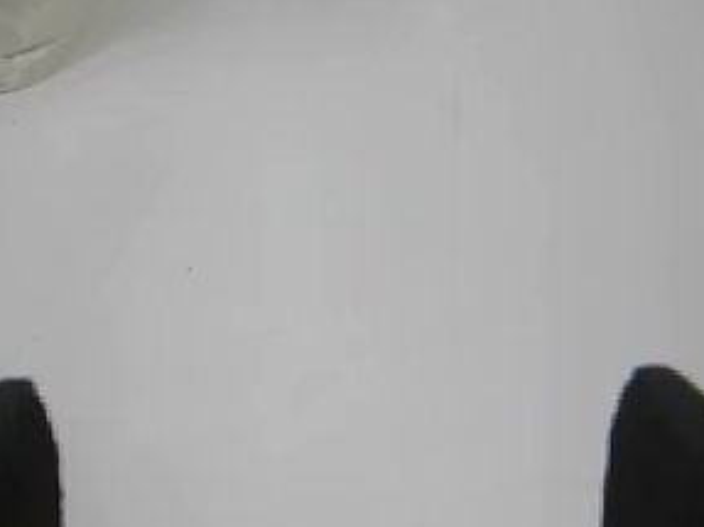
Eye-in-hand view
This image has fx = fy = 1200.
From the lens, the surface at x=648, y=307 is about thirty-nine centimetres away.
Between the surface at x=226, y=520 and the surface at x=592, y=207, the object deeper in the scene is the surface at x=592, y=207.
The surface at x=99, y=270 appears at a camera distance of forty centimetres.
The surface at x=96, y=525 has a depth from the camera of thirty-five centimetres.
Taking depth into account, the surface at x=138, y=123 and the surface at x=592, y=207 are sixteen centimetres apart.
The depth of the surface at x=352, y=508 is thirty-five centimetres.
